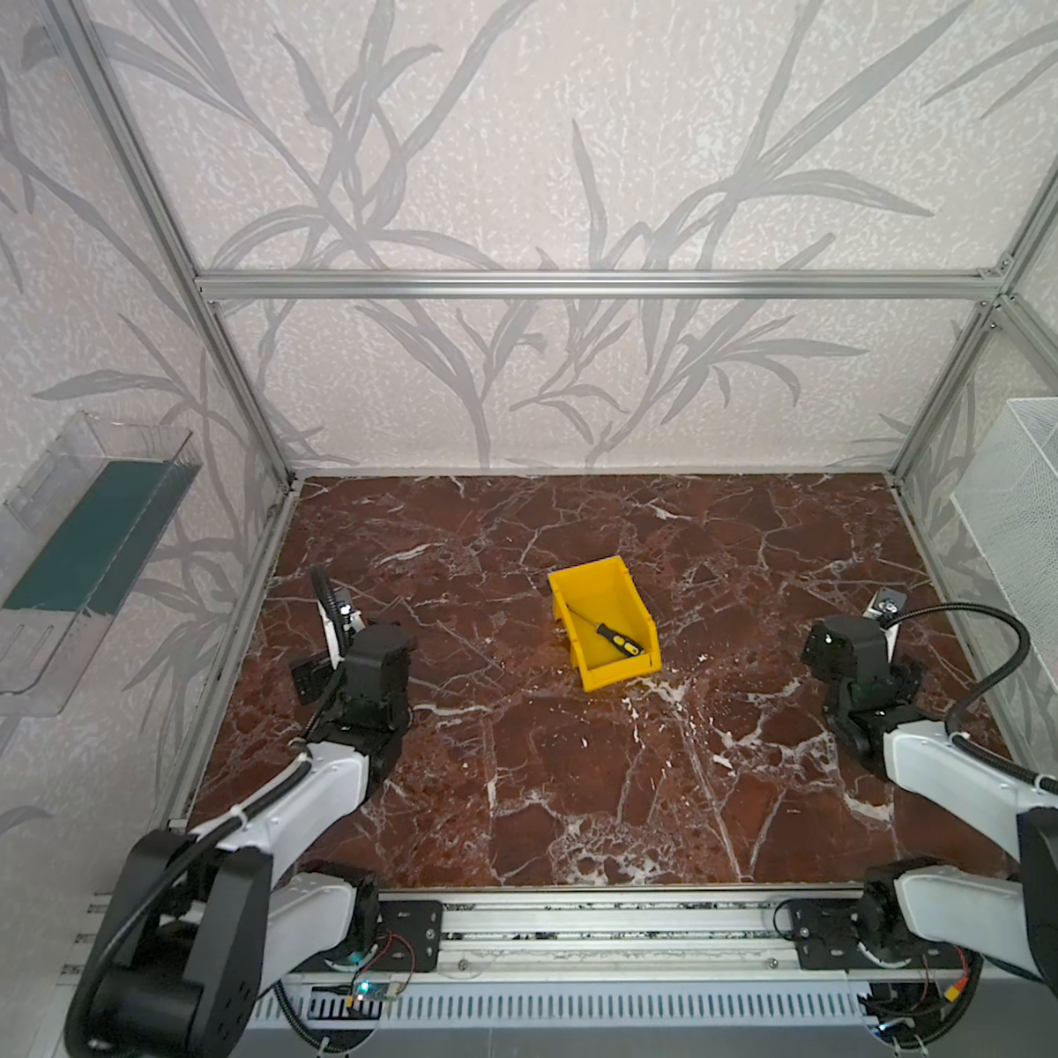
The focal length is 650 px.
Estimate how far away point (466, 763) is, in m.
0.885
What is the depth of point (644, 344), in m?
1.077
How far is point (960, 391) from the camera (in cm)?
109.9
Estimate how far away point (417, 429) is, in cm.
120.4
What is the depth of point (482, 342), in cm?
106.4
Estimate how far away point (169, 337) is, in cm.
93.6
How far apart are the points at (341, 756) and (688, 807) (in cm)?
46.7
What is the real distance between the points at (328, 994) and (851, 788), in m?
0.683
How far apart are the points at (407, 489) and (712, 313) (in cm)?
62.4
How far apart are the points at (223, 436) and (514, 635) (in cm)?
58.7
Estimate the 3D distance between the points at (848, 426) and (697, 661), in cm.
56.1
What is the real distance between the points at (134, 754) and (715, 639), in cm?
82.8
